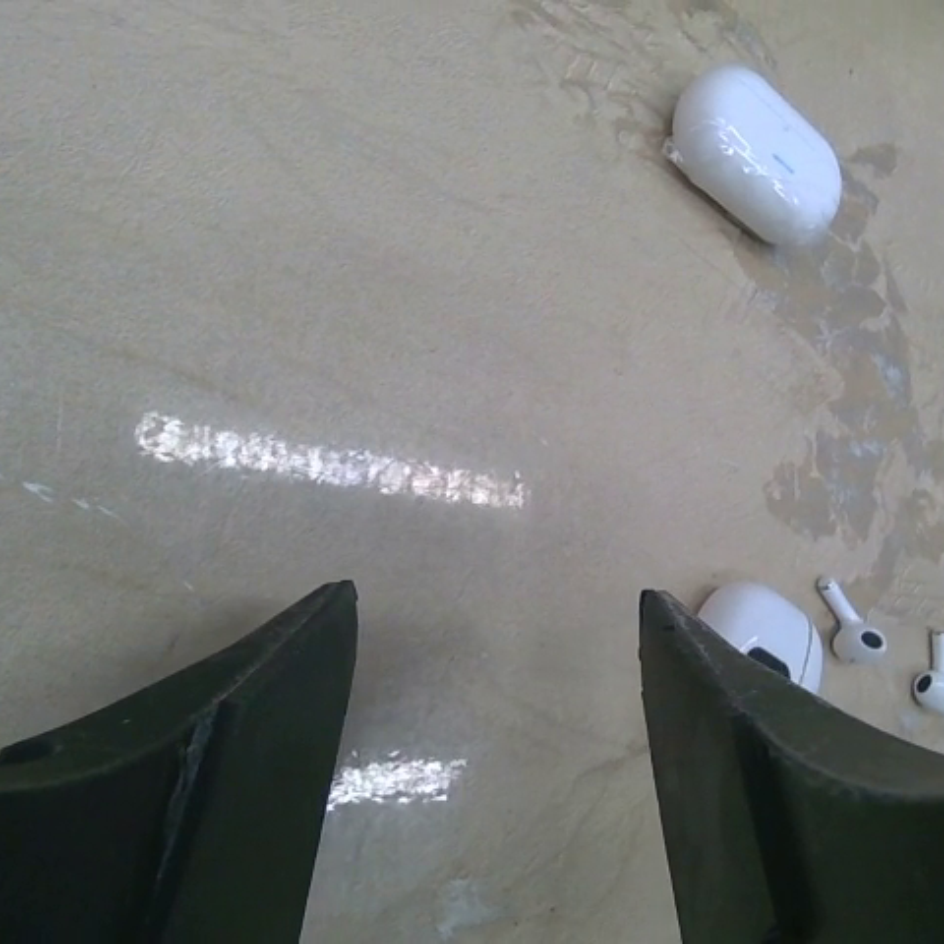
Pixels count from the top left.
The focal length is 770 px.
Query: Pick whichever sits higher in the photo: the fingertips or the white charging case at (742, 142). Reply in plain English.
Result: The white charging case at (742, 142) is higher in the photo.
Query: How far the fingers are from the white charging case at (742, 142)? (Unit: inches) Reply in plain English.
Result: About 6.5 inches from the white charging case at (742, 142).
